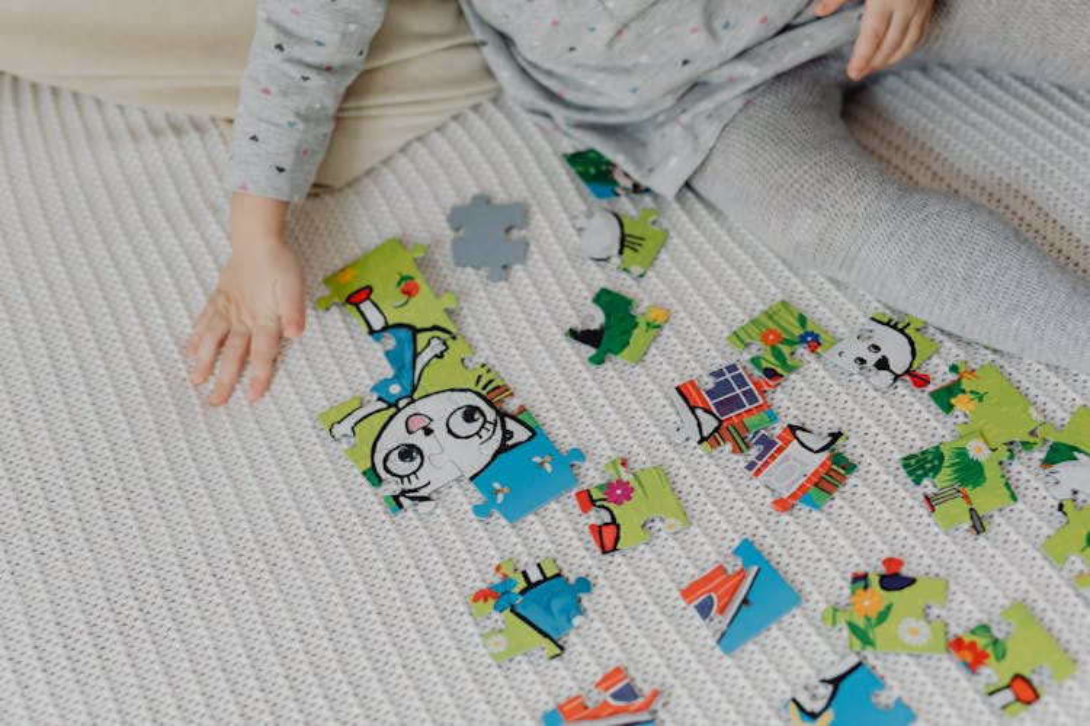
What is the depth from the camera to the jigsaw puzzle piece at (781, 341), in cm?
92.6
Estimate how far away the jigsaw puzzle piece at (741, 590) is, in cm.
79.3
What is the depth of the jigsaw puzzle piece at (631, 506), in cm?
84.7
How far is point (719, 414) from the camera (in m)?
0.891
